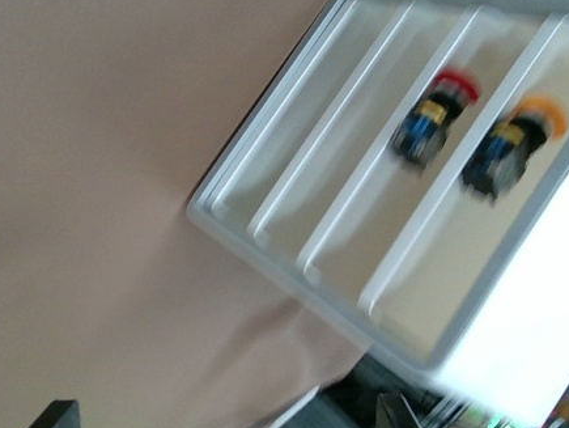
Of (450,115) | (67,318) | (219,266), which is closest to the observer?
(450,115)

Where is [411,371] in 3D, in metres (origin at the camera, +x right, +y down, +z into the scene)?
(0.085, 0.105, 0.341)

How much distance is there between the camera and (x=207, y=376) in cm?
62.6

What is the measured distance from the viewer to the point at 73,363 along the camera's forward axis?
48.8 cm

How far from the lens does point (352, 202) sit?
40.7 cm

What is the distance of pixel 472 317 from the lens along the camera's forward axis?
336 mm

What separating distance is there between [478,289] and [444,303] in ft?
0.08

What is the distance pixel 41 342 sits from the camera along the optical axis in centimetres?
45.5

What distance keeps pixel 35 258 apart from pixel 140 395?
0.23m

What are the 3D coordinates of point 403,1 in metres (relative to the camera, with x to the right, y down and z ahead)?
(0.107, -0.192, 0.463)

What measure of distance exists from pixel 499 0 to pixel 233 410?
574mm

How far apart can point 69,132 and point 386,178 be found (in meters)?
0.25

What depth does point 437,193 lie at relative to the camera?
1.172ft

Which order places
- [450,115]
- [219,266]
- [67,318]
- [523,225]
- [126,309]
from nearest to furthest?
[523,225] → [450,115] → [67,318] → [126,309] → [219,266]

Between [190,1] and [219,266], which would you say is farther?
[219,266]

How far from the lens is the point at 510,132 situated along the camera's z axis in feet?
1.16

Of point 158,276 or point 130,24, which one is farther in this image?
point 158,276

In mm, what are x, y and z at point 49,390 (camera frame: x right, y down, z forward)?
(-230, 172, 481)

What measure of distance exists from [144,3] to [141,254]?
228mm

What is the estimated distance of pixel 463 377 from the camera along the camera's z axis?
0.36 meters

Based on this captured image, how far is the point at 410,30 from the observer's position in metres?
0.46

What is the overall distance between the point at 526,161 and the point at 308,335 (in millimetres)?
451
